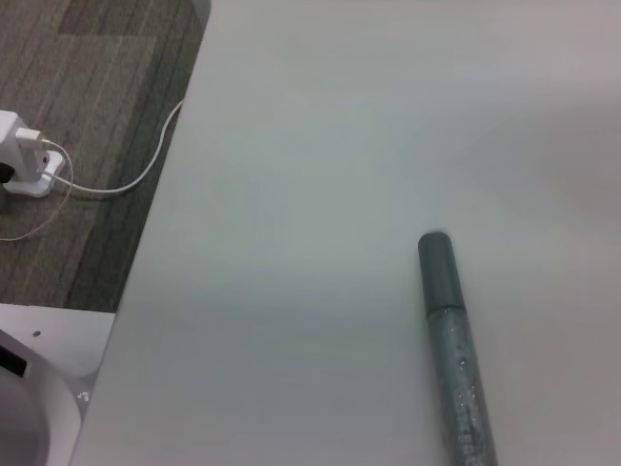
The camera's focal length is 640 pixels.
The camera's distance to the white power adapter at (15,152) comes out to 44.5 inches.
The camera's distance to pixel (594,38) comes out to 11.2 inches.
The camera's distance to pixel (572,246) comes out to 9.3 inches.
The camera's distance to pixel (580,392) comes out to 8.3 inches.
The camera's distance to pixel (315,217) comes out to 10.1 inches.
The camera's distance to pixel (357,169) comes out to 10.4 inches.
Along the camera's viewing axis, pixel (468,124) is 10.6 inches out.
